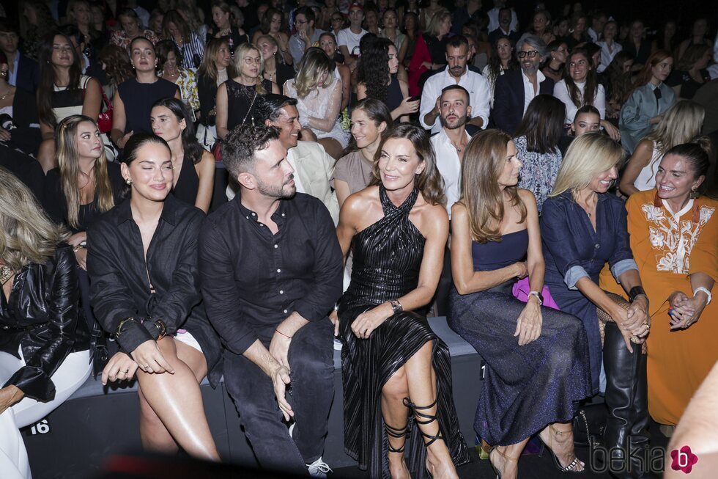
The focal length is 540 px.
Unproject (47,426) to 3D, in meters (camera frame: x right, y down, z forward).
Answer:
(-1.36, 0.81, 2.36)

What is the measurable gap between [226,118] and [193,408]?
3.04 metres

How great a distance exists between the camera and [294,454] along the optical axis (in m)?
2.25

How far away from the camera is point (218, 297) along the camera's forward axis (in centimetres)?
242

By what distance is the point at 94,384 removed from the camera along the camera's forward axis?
2.44 m

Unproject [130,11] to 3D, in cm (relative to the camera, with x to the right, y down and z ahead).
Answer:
(-263, -263, 626)

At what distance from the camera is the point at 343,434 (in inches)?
103

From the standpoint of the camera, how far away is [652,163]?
3.97 meters

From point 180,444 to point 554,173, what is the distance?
2.98m

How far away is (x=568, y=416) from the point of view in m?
2.49

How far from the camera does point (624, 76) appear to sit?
20.8 ft

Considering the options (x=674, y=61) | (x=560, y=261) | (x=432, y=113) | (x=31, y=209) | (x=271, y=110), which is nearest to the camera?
(x=31, y=209)

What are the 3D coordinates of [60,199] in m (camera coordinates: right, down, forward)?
(-1.80, -0.24, 3.28)

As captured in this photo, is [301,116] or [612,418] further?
[301,116]

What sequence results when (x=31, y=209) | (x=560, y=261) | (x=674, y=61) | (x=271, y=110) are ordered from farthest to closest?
(x=674, y=61) → (x=271, y=110) → (x=560, y=261) → (x=31, y=209)

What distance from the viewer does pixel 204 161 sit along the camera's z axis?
377 centimetres

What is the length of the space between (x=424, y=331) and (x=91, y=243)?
153 cm

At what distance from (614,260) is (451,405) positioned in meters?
1.26

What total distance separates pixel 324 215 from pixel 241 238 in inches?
15.7

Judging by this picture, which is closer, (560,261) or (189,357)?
(189,357)

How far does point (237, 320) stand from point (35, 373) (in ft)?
2.68

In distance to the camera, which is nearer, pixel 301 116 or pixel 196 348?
pixel 196 348

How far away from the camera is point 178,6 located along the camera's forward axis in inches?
269
